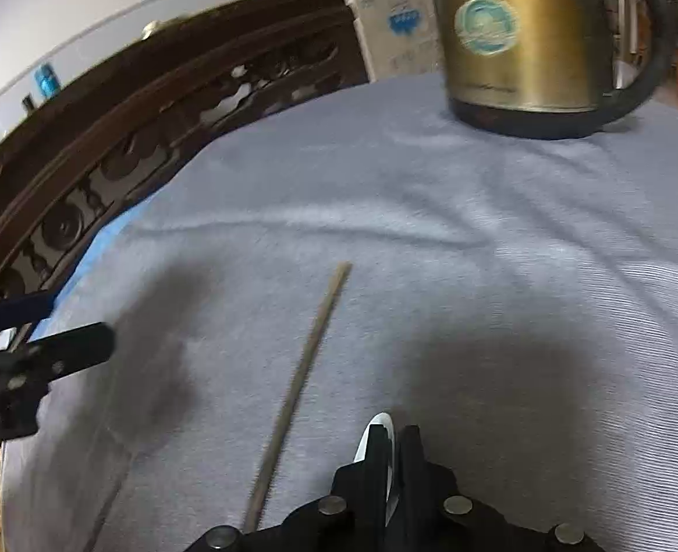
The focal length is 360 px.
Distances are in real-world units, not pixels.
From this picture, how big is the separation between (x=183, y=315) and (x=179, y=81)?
0.38m

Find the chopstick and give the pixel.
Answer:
[296,389]

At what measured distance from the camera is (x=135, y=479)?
14.2 centimetres

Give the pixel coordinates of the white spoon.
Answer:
[384,419]

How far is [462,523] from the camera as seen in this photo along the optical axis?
0.06 metres

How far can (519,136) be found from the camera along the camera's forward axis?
249 millimetres

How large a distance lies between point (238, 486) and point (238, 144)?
383 millimetres

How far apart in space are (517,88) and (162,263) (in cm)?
30.9

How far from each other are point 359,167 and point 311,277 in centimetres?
11.6

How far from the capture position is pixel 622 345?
0.373 ft

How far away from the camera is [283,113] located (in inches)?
17.62

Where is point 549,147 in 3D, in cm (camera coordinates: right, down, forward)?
(15.5, -10.7, 23.0)

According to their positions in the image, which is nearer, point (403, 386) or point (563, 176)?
point (403, 386)

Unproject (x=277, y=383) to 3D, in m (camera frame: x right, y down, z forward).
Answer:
(-0.029, 0.048, 0.156)

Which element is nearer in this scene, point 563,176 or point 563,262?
point 563,262

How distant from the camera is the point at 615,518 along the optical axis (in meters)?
0.07

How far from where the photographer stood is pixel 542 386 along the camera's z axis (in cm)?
11.6

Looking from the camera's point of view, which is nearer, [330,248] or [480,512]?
[480,512]

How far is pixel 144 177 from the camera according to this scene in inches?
16.55
